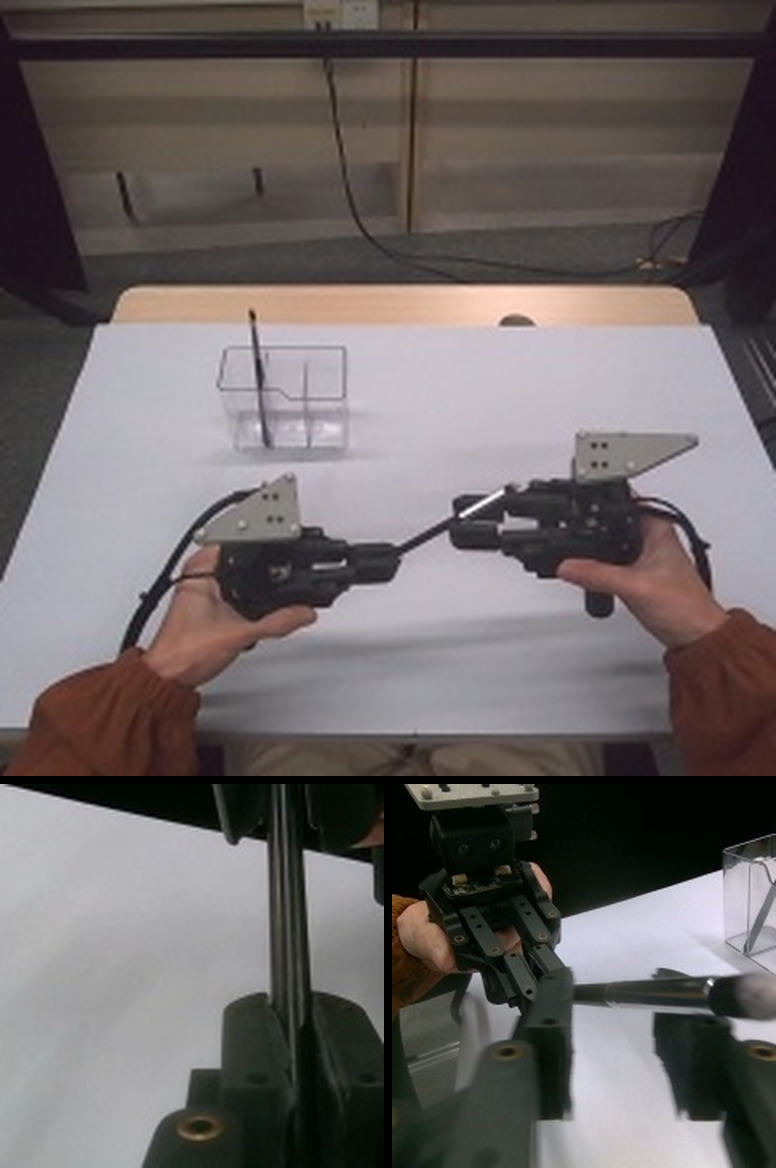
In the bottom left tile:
[request] depth of the point at [105, 994]
[reply] Around 302 mm.
[request] Which is nearer in depth, the point at [316, 965] or the point at [275, 800]?
[reply] The point at [275, 800].
[request] Estimate the real-world distance between the point at [275, 800] and the point at [331, 938].
[reply] Around 267 mm.
